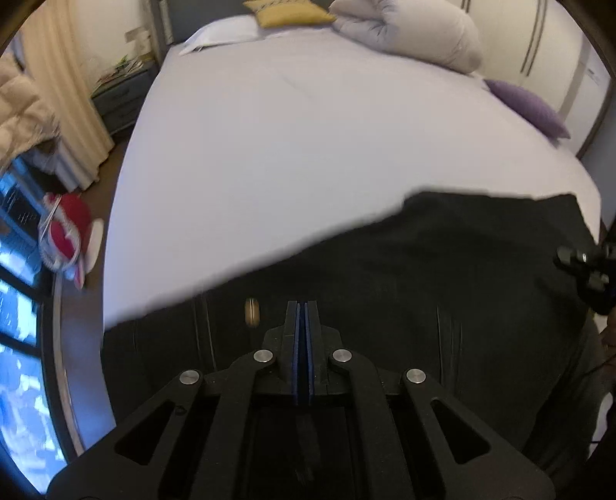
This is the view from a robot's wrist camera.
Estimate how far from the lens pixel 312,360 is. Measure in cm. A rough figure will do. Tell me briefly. From where the picture was taken, pixel 312,360 is about 8cm away.
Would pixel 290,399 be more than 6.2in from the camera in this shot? No.
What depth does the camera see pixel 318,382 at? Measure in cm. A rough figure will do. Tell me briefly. In this image, the depth of pixel 318,382 is roughly 7cm.
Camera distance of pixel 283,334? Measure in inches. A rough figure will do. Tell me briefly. Seen from the camera, pixel 283,334 lies at a depth of 4in.
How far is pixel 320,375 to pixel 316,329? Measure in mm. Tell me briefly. The distance from pixel 320,375 to pixel 316,329 is 25mm.
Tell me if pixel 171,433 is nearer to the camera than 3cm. No.
